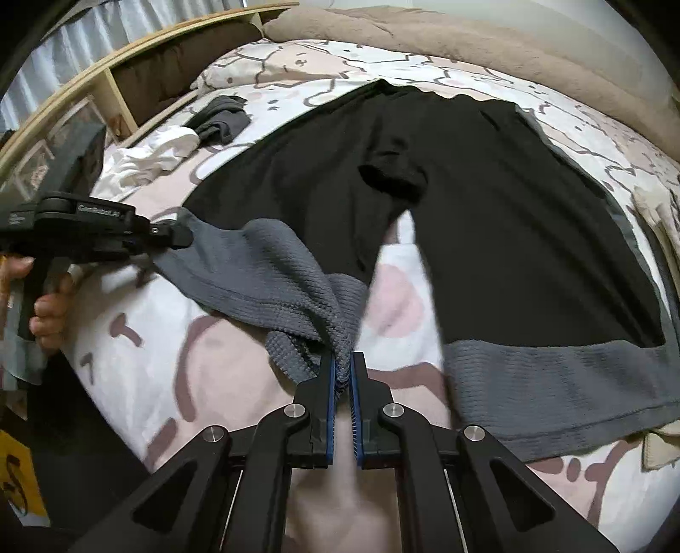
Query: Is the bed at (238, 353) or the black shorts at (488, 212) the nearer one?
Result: the bed
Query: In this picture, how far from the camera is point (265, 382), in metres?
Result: approximately 0.127 metres
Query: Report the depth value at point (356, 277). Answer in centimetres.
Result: approximately 14.9 centimetres
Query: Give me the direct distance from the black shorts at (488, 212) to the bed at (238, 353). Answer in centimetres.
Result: approximately 19.3 centimetres
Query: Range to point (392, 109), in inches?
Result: approximately 11.2 inches
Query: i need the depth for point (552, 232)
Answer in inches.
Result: approximately 5.8 inches
